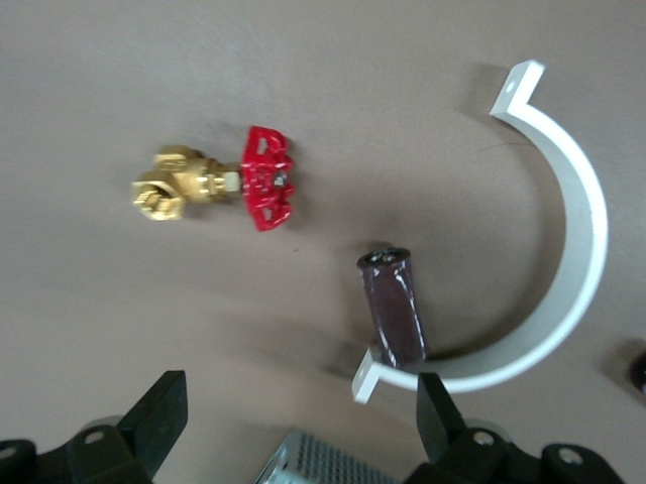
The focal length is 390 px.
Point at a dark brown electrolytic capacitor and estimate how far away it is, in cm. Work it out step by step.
Position in the image: (393, 308)
Opposite edges: (380, 249), (412, 364)
Apparent span = √((412 − 380)² + (364 − 249)²) = 119 px
True span ≈ 6.7 cm
Depth = focal length × true span ÷ apparent span = 390 × 6.7 ÷ 119 = 22.0 cm
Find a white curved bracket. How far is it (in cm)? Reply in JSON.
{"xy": [575, 252], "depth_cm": 21.4}
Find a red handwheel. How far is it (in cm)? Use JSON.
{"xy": [266, 180], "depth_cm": 18.1}
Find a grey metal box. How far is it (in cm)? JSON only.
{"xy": [324, 464], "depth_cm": 24.7}
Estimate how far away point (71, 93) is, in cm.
21.0
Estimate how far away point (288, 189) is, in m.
0.21
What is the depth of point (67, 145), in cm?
21.7
